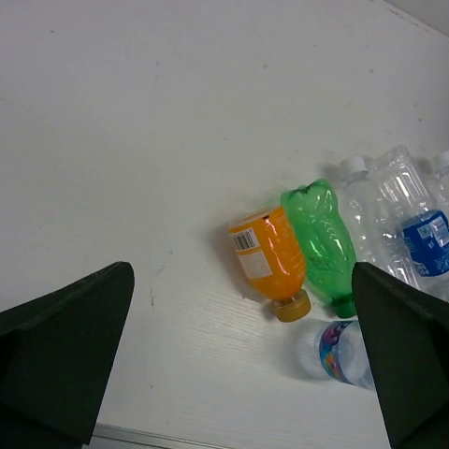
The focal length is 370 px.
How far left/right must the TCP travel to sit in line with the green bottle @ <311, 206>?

Roughly 0.063 m right for the green bottle @ <311, 206>.

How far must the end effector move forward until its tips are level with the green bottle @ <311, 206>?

About 0.177 m, forward only.

